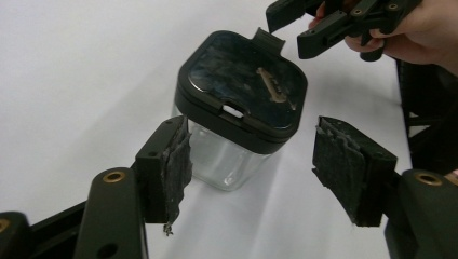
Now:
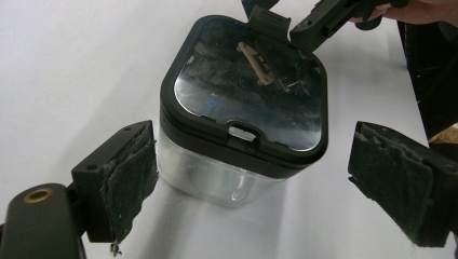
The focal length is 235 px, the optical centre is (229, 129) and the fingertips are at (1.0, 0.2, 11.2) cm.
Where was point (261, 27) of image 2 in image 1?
[261, 44]
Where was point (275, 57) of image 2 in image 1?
[268, 65]
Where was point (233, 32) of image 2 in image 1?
[238, 44]
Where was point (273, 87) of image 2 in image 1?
[262, 83]
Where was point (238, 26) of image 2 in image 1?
[242, 40]
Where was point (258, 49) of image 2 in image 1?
[255, 58]
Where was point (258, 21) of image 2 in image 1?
[259, 39]
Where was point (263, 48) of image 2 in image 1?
[259, 57]
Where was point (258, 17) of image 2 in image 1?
[260, 37]
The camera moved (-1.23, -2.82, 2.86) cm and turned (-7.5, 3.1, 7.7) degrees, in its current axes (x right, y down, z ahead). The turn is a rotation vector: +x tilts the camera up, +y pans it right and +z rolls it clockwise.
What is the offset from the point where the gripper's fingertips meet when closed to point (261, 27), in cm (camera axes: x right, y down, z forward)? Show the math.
Same point in image 1: (261, 44)
Lens distortion: small
Corrected for the turn = (261, 44) rotated by (7.5, -3.1, -7.7) degrees = (235, 5)
Shift in x = 235 - 261 = -26 px
Pixels from centre = 235 - 229 = 6 px
Depth = (focal length * move right - pixels from centre * move ahead) / shift = (235 * (-1.23) - 6 * 2.86) / (-26) = (-289.05 - 17.16) / (-26) = -306.21 / (-26) = 11.8 cm
Right of the camera = (x - centre x) * depth / focal length = (261 - 229) * 11.8 / 235 = 1.6 cm
Down from the camera = (y - centre y) * depth / focal length = (27 - 129) * 11.8 / 235 = -5.1 cm
Offset = (right, down, depth) - fingertips = (1.6, -5.1, 11.8) - (1.0, 0.2, 11.2) = (0.6, -5.3, 0.6) cm
Between the fingers? no
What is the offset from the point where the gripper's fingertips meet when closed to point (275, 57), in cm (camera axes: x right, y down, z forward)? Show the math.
Same point in image 1: (268, 65)
Lens distortion: small
Corrected for the turn = (268, 65) rotated by (7.5, -3.1, -7.7) degrees = (245, 27)
Shift in x = 245 - 275 = -30 px
Pixels from centre = 245 - 229 = 16 px
Depth = (focal length * move right - pixels from centre * move ahead) / shift = (235 * (-1.23) - 16 * 2.86) / (-30) = (-289.05 - 45.76) / (-30) = -334.81 / (-30) = 11.2 cm
Right of the camera = (x - centre x) * depth / focal length = (275 - 229) * 11.2 / 235 = 2.2 cm
Down from the camera = (y - centre y) * depth / focal length = (57 - 129) * 11.2 / 235 = -3.4 cm
Offset = (right, down, depth) - fingertips = (2.2, -3.4, 11.2) - (1.0, 0.2, 11.2) = (1.2, -3.6, 0.0) cm
Between the fingers? no
